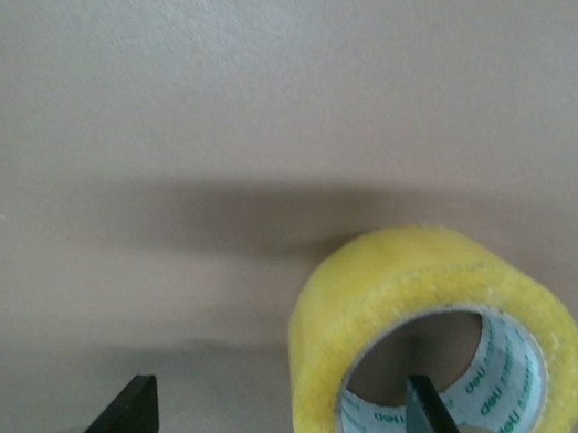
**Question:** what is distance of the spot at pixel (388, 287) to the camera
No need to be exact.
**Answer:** 5 in

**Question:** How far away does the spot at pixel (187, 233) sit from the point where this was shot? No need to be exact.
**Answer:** 7 in

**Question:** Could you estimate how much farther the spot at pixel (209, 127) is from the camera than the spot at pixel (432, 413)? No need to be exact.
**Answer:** 2 in

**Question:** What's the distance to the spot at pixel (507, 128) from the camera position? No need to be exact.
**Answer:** 7 in

